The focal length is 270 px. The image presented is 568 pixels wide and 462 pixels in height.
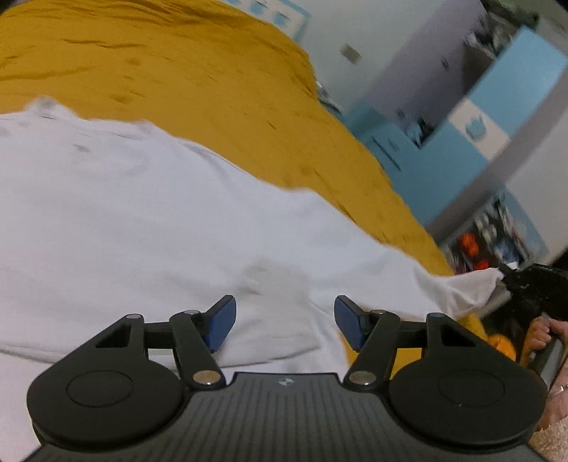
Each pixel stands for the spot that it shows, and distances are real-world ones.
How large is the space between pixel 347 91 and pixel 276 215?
6.663ft

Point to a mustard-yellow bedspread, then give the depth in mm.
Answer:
[198, 78], 557 mm

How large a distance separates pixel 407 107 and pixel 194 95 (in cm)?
173.5

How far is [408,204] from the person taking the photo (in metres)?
1.586

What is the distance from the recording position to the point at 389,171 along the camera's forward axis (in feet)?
5.632

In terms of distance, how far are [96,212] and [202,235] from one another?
0.108 meters

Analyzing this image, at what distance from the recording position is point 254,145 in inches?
17.38

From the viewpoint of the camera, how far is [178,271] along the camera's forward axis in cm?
20.6

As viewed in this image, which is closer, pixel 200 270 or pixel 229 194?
pixel 200 270

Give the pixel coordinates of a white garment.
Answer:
(472,287)

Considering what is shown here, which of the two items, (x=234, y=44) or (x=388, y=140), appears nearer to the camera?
(x=234, y=44)

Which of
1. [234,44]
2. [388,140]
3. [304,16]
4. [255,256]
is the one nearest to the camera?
[255,256]

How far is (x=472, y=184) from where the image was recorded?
1.268 metres

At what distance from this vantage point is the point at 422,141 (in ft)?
5.250

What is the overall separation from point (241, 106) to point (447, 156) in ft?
4.471

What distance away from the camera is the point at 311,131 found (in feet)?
2.231

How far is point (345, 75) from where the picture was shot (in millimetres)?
1785

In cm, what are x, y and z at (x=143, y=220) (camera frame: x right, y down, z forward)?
(-13.3, -1.5, 22.0)

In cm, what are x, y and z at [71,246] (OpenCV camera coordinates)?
(-17.2, 0.7, 16.0)
